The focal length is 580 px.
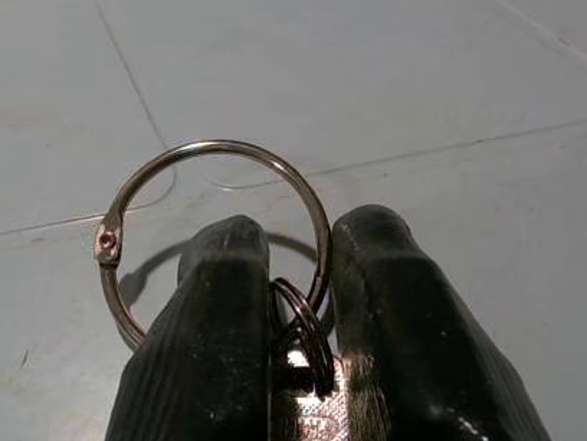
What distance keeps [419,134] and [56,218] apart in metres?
0.083

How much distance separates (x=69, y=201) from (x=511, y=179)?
0.094 meters

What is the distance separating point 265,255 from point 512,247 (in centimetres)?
4.9

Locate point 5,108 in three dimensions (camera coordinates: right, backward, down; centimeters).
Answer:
(-7.5, -14.5, -2.9)

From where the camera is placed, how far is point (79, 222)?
0.118 meters

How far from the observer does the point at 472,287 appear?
106mm

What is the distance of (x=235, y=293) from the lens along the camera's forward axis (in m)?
0.077

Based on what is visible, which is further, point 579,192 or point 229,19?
point 229,19

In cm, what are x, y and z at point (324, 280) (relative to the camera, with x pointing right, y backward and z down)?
(0.5, -10.8, 1.1)

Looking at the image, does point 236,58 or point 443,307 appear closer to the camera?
point 443,307

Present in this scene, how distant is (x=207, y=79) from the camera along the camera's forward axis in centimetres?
15.3

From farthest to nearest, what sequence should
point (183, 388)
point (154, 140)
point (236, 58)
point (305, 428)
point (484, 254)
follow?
point (236, 58) > point (154, 140) > point (484, 254) > point (305, 428) > point (183, 388)

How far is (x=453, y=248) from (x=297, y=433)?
0.046 m

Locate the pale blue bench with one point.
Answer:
[357, 22]

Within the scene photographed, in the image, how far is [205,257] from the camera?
94 mm

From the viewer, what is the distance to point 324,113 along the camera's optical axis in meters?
0.143

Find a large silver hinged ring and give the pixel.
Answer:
[110,241]

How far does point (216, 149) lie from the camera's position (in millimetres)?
121

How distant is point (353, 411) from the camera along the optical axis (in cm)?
8.2
